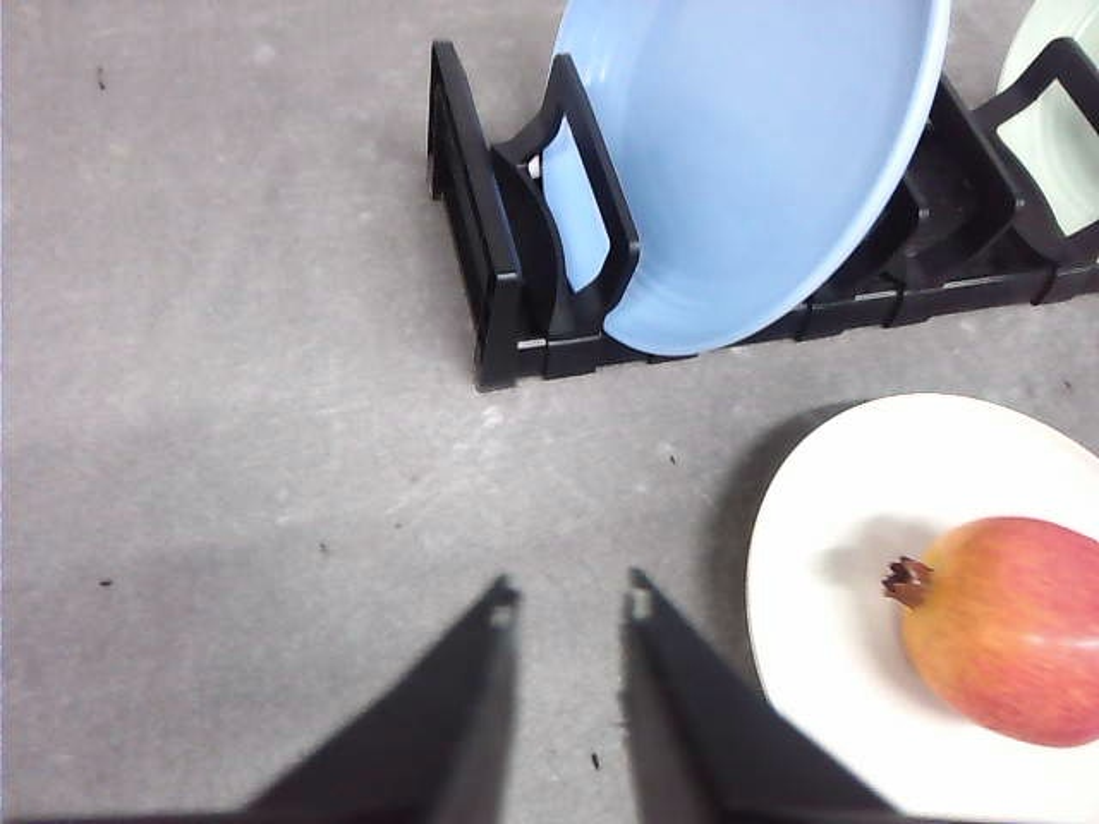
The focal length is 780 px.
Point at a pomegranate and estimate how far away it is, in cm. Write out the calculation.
Location: (1001, 596)
Opposite edges: (990, 519), (990, 728)
Apparent size = 728 - 519 = 209 px
Physical size: about 7.2 cm
Depth = focal length * physical size / apparent size = 780 * 7.2 / 209 = 26.9 cm
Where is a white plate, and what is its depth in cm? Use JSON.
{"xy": [1055, 141], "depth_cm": 42.2}
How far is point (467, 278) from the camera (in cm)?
35.2
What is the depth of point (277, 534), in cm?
29.4
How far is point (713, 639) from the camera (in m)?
0.306
